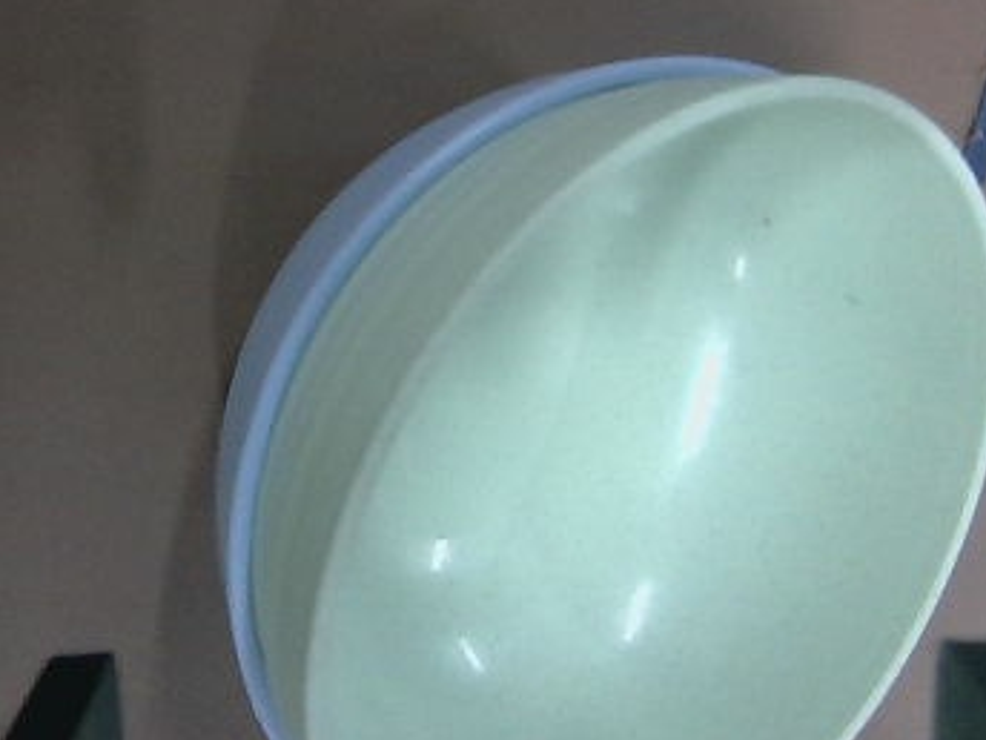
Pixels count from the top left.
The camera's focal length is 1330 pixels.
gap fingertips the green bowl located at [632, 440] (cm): 11
